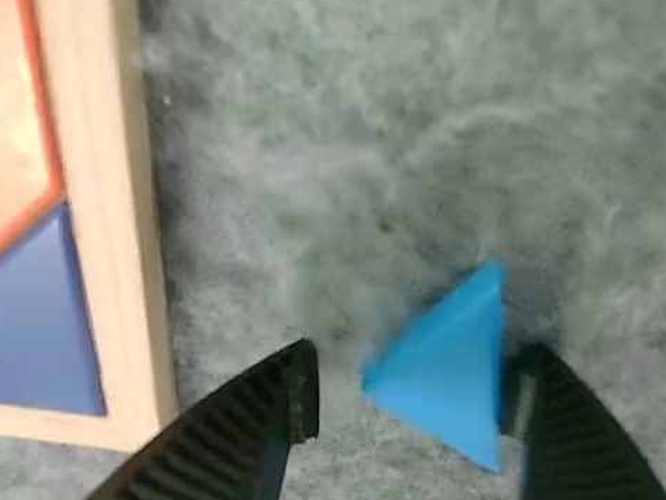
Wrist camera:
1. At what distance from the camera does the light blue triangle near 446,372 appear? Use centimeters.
around 10.7 cm
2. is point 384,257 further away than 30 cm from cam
no
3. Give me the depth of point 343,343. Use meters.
around 0.120 m
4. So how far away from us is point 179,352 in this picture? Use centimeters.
around 12.8 cm
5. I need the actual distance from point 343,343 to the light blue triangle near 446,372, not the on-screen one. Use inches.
around 0.9 in
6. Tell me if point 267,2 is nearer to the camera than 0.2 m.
yes
